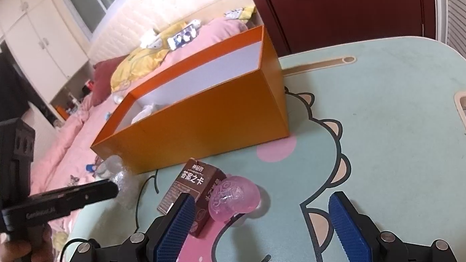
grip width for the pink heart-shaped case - 0.038m.
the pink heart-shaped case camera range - 0.137m.
